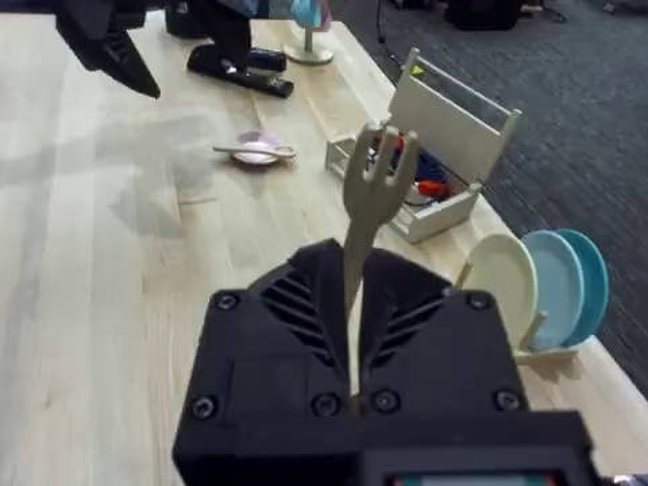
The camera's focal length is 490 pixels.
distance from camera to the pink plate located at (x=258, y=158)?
67.0 centimetres.
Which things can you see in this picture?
I can see a fork, a black gripper, a small pinkish dish with a light utensil on it, a cream box with things inside, a rack of cream and blue plates, another black robot arm, a black stapler-like object and a wooden table.
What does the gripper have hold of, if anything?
It is holding a beige toy-like fork with its prongs pointing away from the gripper.
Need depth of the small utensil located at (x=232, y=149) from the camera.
66.6 centimetres.
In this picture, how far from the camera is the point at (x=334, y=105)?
82.3 centimetres.
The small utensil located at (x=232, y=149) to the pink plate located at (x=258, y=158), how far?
3.6 centimetres.
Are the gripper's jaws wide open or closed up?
The gripper's jaws are closed, with something pinched between them.
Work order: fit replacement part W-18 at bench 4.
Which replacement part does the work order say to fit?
The work order says to fit part W-18.
